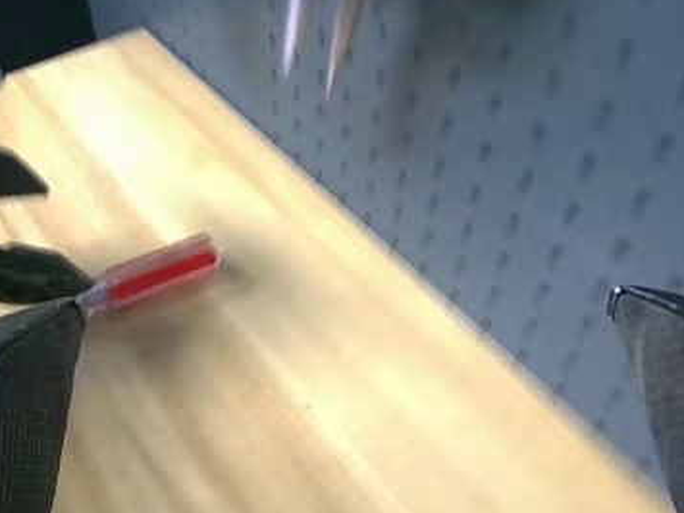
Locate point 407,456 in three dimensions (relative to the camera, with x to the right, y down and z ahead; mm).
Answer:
(30, 92, 353)

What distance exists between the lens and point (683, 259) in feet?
0.900

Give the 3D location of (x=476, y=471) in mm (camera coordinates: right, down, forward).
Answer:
(61, 97, 349)

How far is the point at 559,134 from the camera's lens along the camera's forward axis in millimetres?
292

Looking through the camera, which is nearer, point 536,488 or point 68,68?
point 536,488

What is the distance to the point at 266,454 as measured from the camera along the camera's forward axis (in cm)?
35.2

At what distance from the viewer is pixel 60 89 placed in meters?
0.565

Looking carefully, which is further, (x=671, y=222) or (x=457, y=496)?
(x=457, y=496)

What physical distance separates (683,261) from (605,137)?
51mm

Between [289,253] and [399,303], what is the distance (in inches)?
2.82

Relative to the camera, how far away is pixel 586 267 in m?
0.315

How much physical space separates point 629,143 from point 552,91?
3.5 centimetres

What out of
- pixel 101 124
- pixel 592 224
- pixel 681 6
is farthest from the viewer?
pixel 101 124

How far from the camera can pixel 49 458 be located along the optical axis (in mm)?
88

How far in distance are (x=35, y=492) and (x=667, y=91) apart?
228 millimetres

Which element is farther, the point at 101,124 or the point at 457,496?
the point at 101,124

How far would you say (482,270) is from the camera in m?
0.373

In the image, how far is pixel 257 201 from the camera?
47.0 cm

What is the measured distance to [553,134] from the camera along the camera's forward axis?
294 millimetres

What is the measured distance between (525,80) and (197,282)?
0.217 metres

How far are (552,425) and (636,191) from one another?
137 mm

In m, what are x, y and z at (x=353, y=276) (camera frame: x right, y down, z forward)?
(0.006, 0.011, 0.428)

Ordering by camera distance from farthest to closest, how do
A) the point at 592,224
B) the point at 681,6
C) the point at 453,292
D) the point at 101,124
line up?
1. the point at 101,124
2. the point at 453,292
3. the point at 592,224
4. the point at 681,6
